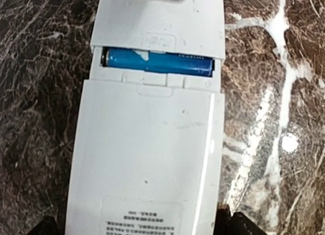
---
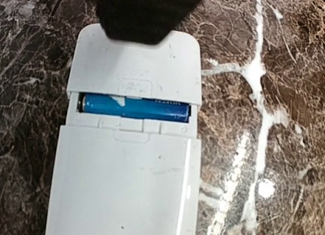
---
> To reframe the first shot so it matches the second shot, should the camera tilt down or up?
up
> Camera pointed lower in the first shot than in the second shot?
yes
